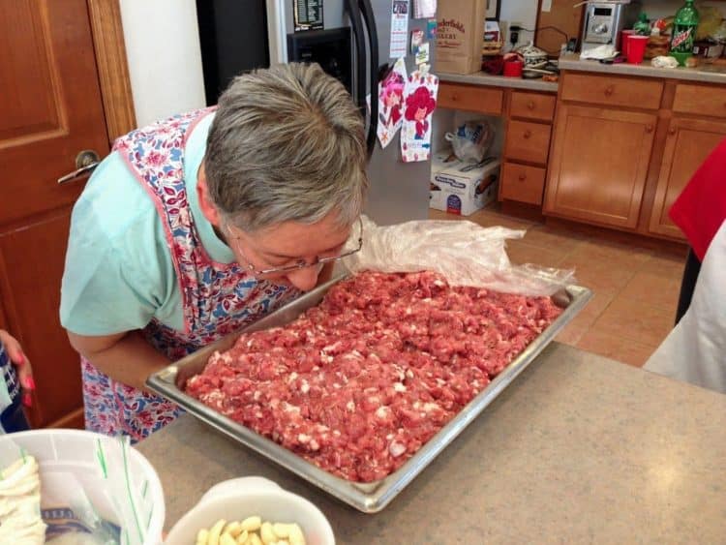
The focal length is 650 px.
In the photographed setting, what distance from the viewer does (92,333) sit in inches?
41.7

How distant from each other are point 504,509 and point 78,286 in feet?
2.33

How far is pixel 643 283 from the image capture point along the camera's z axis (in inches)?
126

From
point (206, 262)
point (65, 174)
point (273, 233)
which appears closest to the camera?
point (273, 233)

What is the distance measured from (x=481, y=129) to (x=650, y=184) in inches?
45.0

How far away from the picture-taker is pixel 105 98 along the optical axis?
1.87 meters

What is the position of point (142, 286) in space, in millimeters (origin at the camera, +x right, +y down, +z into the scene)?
(-351, 22, 1036)

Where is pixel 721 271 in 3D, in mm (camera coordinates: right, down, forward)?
(720, -2, 1306)

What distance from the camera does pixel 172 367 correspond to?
101cm

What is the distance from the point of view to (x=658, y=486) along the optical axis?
86 centimetres

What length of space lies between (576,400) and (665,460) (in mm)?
161

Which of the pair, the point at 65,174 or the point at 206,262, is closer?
the point at 206,262

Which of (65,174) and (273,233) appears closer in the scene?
(273,233)

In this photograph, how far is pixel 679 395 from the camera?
1029 millimetres

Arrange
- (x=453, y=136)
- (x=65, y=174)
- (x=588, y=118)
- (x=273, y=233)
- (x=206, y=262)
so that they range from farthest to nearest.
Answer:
(x=453, y=136), (x=588, y=118), (x=65, y=174), (x=206, y=262), (x=273, y=233)

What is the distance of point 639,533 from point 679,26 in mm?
3034

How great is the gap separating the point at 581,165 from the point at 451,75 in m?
0.91

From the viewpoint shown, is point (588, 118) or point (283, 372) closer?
point (283, 372)

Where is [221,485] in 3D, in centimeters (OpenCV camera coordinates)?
(-16, 23, 72)

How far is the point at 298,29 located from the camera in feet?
6.76

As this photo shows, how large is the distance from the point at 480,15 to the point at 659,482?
11.0ft

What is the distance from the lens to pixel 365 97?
2.30 metres

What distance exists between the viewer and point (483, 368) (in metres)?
1.02
